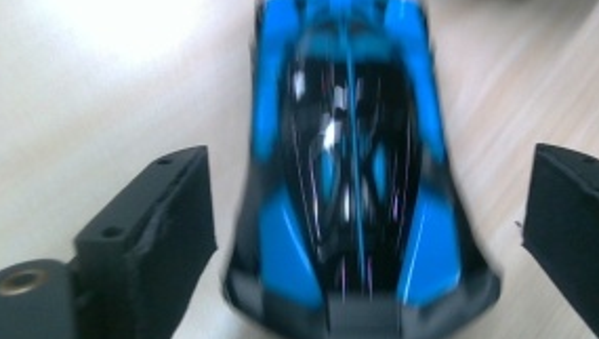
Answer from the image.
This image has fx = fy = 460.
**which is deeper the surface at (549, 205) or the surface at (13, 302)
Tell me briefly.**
That's the surface at (549, 205).

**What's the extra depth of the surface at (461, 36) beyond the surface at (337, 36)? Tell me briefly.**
The surface at (461, 36) is farther by 4.0 centimeters.

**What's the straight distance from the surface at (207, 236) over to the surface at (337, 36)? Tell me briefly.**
Roughly 9.3 centimeters.

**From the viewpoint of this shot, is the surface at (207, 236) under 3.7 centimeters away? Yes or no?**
No

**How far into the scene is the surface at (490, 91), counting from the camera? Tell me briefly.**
Somewhere near 18.0 centimeters.

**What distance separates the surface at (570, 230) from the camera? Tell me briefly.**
Approximately 7.6 centimeters.

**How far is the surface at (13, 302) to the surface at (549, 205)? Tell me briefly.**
It's about 8.5 centimeters.

